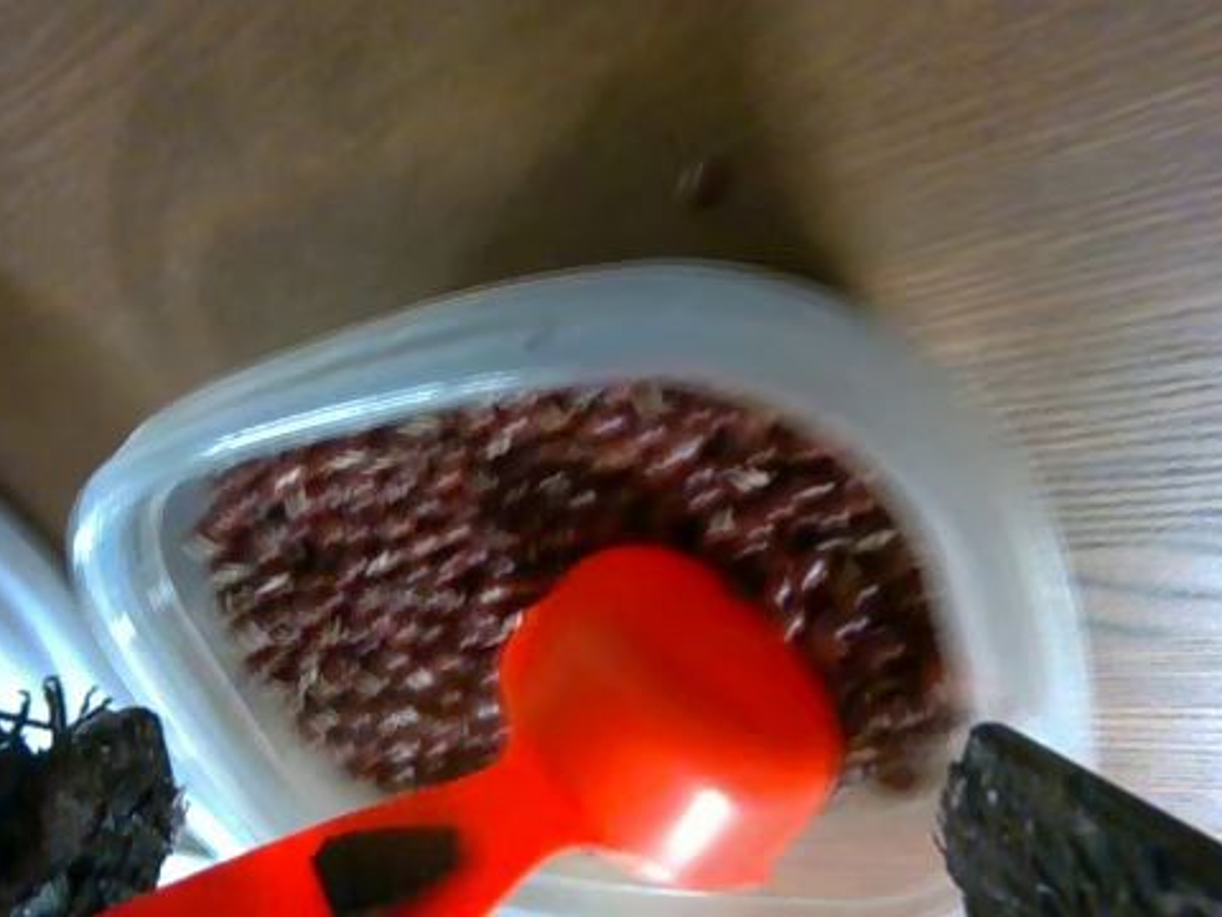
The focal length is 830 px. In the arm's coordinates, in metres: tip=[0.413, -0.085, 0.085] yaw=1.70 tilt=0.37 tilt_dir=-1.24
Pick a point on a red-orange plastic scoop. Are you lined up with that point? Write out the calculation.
Red-orange plastic scoop: pixel (668, 765)
Going straight down, the gripper lands at: (676, 545)
Offset right in the image ≈ 0.007 m
Offset up in the image ≈ -0.019 m
Image right, in the arm's axes = (cos(yaw), sin(yaw)) = (cos(1.70), sin(1.70)) = (-0.129, 0.992)
Image up, in the arm's axes = (-sin(yaw), cos(yaw)) = (-0.992, -0.129)
Move = offset right × image right + offset up × image up = 0.007 × (-0.129, 0.992) + (-0.019) × (-0.992, -0.129) = (0.018, 0.009) m
New position = tip + move = (0.413, -0.085) + (0.018, 0.009) = (0.431, -0.076) m
Distance to move = √(0.018² + 0.009²) = 0.02012 m
Lined up (within 0.02 m)? 0.02012 ≥ 0.02, so no
